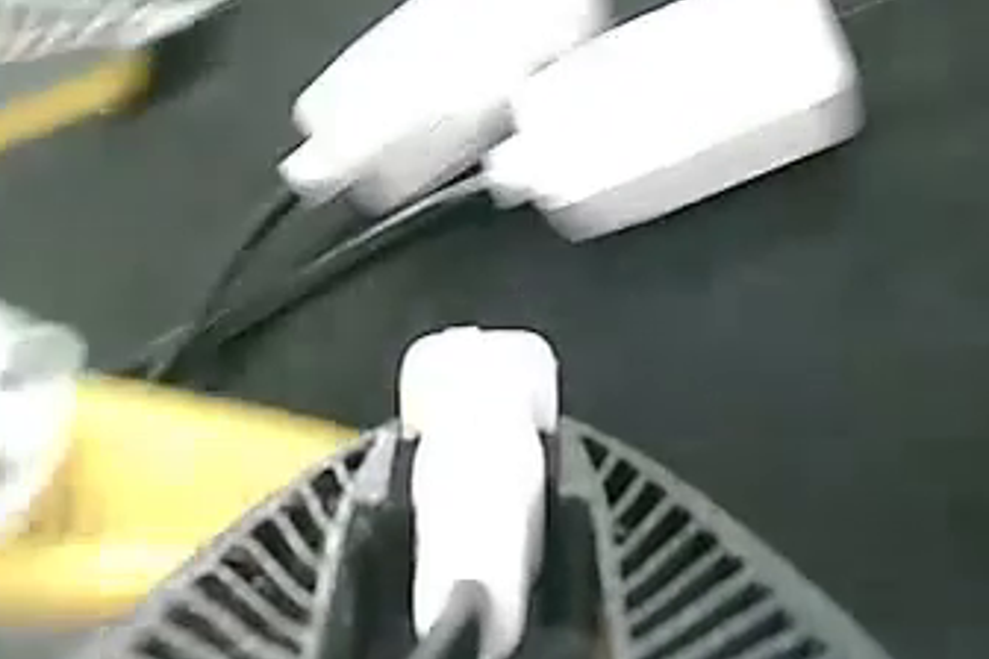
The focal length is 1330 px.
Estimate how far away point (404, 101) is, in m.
0.236
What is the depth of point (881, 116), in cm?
23.0
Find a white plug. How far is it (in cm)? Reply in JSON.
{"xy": [475, 398], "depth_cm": 12.3}
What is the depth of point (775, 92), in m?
0.220
